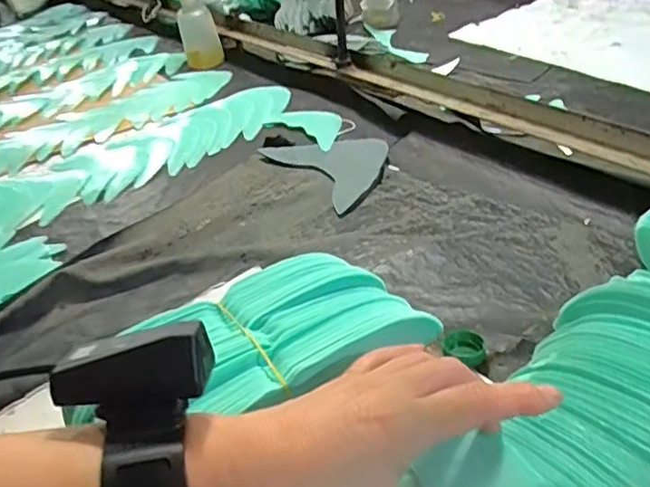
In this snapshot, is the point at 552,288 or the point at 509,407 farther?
the point at 552,288

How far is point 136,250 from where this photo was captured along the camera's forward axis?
0.586 meters

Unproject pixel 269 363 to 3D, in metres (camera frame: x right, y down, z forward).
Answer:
(-0.036, 0.079, 0.391)

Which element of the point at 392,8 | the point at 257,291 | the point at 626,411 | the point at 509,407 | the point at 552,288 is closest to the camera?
the point at 509,407

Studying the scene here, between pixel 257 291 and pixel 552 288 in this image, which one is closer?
pixel 257 291

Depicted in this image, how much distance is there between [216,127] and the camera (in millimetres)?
800

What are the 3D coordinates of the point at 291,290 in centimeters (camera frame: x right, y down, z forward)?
(-2.5, 3.5, 44.0)

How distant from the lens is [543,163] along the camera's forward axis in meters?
0.630

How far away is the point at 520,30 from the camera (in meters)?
0.976

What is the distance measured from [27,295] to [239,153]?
0.301 metres

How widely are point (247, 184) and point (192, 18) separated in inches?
18.59

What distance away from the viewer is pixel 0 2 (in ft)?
5.494

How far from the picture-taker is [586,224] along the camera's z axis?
0.547m

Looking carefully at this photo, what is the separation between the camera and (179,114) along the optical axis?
2.772ft

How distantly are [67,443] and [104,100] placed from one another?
812 millimetres

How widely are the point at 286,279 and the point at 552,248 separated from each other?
0.251 meters

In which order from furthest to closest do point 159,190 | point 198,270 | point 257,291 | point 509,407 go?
point 159,190 → point 198,270 → point 257,291 → point 509,407

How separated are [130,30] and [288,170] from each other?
78.2 cm

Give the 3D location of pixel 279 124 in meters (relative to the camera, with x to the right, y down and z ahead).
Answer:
(-0.060, -0.159, 0.793)

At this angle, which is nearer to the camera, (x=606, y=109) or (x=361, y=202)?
(x=361, y=202)

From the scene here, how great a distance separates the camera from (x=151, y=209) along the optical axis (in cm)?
66.5

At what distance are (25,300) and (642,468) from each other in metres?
0.500

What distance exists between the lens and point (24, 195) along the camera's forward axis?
2.425ft
